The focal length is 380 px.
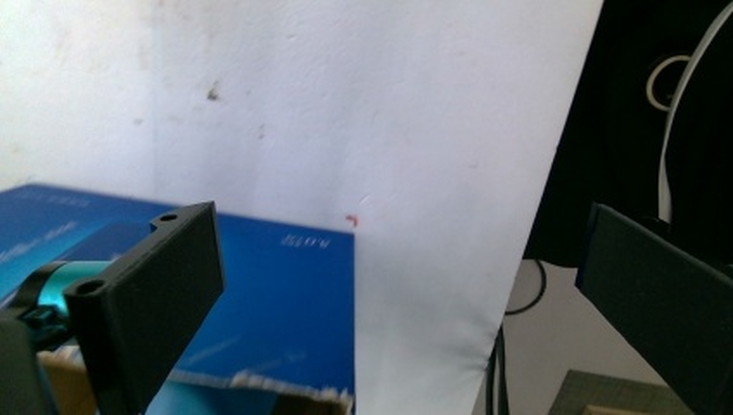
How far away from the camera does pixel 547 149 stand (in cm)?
28.7

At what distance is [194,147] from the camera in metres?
0.277

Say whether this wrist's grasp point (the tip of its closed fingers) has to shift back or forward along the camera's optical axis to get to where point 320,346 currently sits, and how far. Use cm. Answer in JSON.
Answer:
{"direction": "forward", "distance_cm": 5.8}

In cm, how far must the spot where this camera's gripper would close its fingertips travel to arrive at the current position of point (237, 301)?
11.7

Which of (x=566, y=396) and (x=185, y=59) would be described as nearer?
(x=185, y=59)

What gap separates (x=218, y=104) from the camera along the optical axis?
268 millimetres

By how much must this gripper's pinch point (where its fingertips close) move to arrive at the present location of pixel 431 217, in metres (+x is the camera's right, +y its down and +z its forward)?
(0.042, 0.005, 0.190)

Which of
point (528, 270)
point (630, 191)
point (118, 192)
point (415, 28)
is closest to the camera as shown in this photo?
point (415, 28)

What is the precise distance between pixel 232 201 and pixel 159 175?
0.185 feet

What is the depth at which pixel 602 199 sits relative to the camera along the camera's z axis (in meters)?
0.413

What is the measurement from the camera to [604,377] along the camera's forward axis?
123.4cm

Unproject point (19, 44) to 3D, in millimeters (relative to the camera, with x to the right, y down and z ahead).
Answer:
(-232, -110, 251)

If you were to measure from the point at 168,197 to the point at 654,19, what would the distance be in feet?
1.522

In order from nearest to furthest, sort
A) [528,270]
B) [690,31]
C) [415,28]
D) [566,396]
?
[415,28]
[690,31]
[528,270]
[566,396]

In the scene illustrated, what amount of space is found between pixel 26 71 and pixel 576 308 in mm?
1301

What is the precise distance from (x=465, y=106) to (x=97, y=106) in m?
0.265

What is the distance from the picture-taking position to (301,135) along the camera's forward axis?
27.7 cm

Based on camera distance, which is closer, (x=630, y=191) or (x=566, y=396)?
(x=630, y=191)

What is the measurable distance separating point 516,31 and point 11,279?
0.321 metres

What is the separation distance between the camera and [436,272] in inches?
12.47

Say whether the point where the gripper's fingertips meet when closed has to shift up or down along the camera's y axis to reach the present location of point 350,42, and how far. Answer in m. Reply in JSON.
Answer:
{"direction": "up", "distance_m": 0.116}

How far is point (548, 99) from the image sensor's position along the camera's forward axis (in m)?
0.276

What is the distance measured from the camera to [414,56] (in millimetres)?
263

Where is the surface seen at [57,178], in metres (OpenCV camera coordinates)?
(-0.232, -0.022, 0.280)

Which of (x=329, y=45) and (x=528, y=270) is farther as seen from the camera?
(x=528, y=270)

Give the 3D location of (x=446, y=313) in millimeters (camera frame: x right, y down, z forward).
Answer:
(70, 93, 330)

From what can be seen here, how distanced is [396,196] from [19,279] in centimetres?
22.4
